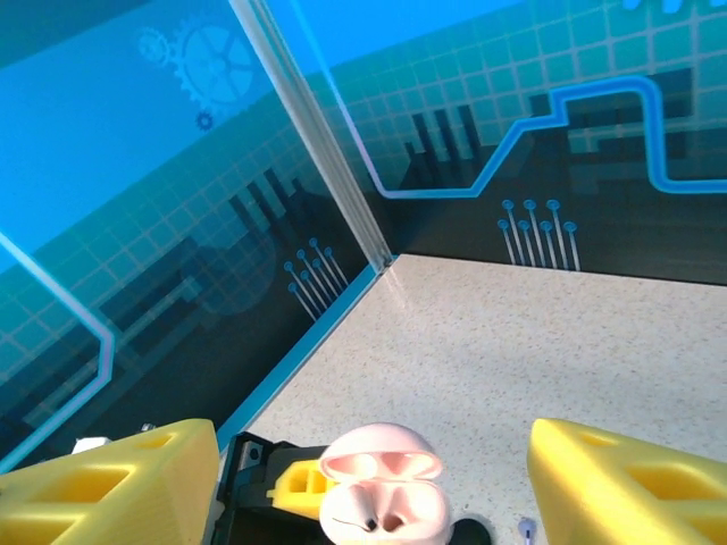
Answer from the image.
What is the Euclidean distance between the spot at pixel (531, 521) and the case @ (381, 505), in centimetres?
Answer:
~37.6 centimetres.
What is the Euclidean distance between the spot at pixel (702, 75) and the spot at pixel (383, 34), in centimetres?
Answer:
~40.6 centimetres.
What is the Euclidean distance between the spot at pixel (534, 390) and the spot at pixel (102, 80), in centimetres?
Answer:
~73.1 centimetres.
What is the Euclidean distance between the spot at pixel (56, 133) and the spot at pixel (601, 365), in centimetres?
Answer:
~78.1 centimetres.
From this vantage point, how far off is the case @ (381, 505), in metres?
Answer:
~0.166 metres.
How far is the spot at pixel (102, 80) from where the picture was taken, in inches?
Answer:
~24.5 inches.
